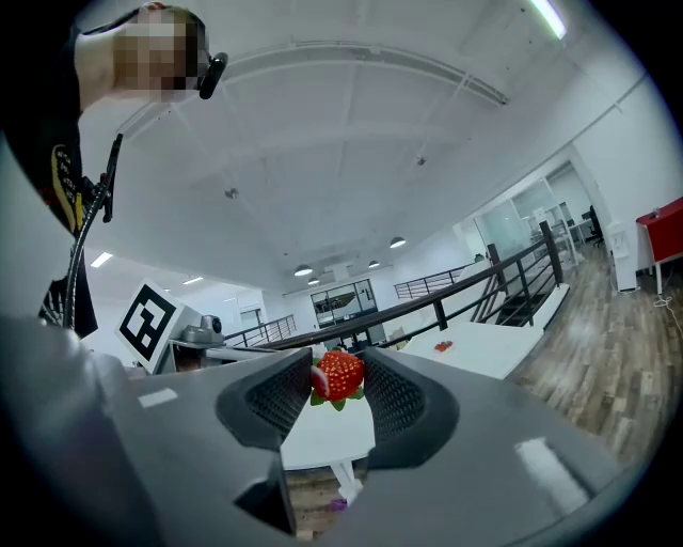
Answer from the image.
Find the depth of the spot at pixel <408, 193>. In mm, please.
4351

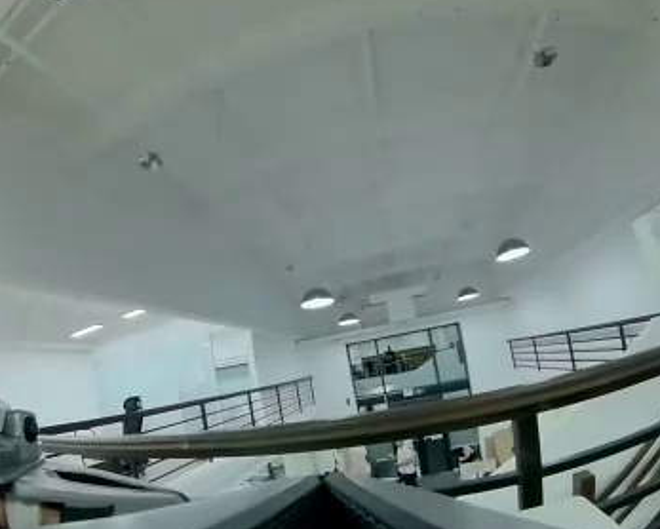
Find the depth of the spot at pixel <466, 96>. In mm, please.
2953

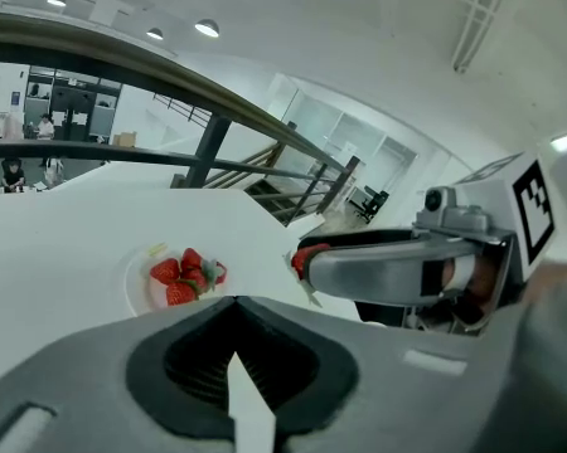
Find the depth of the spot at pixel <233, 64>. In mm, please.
3856

